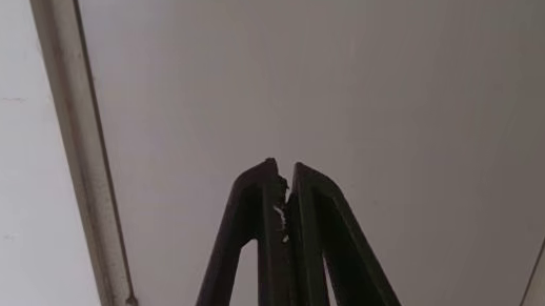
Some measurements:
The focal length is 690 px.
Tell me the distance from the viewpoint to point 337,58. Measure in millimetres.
679 mm
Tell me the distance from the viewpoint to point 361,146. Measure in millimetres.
741 mm
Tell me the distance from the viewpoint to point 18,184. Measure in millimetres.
745 mm
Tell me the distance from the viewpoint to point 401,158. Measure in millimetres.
749 mm
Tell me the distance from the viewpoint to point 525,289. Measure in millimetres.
867 mm
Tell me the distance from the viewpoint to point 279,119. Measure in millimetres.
723 mm
